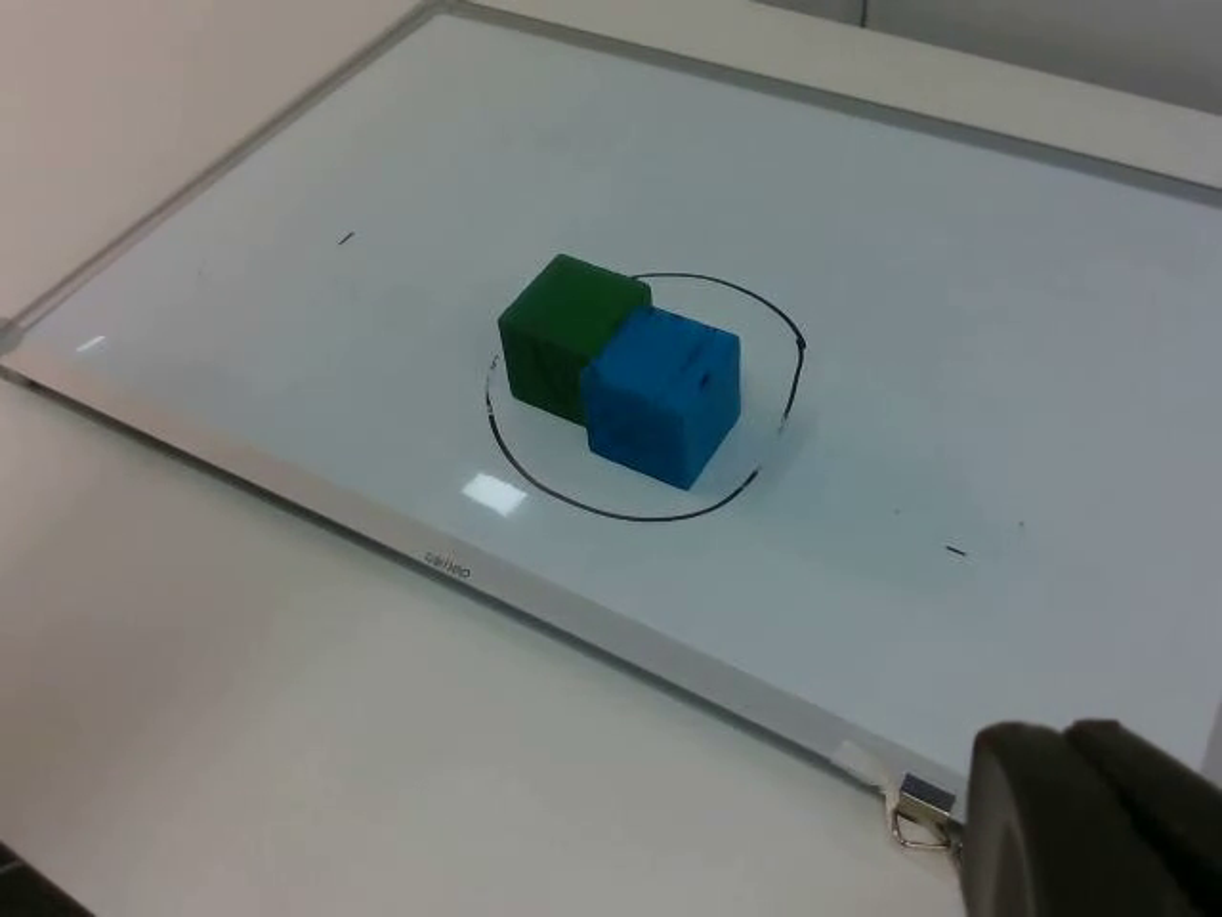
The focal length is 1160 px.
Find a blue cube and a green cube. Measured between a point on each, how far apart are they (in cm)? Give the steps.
Blue cube: at (659, 390), depth ≈ 46.4 cm
Green cube: at (562, 319), depth ≈ 49.7 cm
Gap in the image plane ≈ 5.2 cm
Depth gap = 49.7 − 46.4 = 3.3 cm
Total distance = √(gap in the image plane² + depth gap²) = √(5.2² + 3.3²) = 6.2 cm
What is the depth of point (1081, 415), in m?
0.508
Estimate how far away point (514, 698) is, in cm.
44.0
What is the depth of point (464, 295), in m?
0.591
